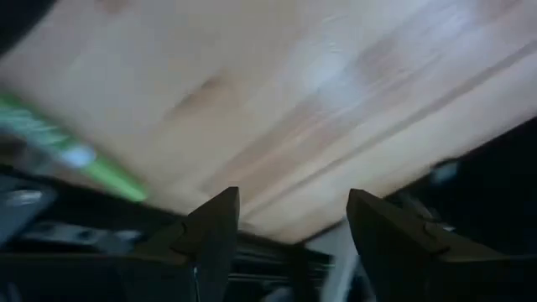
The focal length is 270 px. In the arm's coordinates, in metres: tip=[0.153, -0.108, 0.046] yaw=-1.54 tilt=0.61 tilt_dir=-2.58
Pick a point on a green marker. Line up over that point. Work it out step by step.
Green marker: pixel (21, 121)
Going straight down, the gripper lands at: (248, 102)
Error right in the image ≈ -0.098 m
Error up in the image ≈ 0.020 m (measured parallel to the ground, though from here the point appears below the landing spot)
Image right, in the arm's axes = (cos(yaw), sin(yaw)) = (cos(-1.54), sin(-1.54)) = (0.031, -1.000)
Image up, in the arm's axes = (-sin(yaw), cos(yaw)) = (1.000, 0.031)
Move = error right × image right + error up × image up = -0.098 × (0.031, -1.000) + 0.020 × (1.000, 0.031) = (0.017, 0.099) m
Target = tip + move = (0.153, -0.108) + (0.017, 0.099) = (0.170, -0.009) m
Length of the move = √(0.017² + 0.099²) = 0.100 m
Already lined up (within 0.02 m)? 0.100 ≥ 0.02, so no
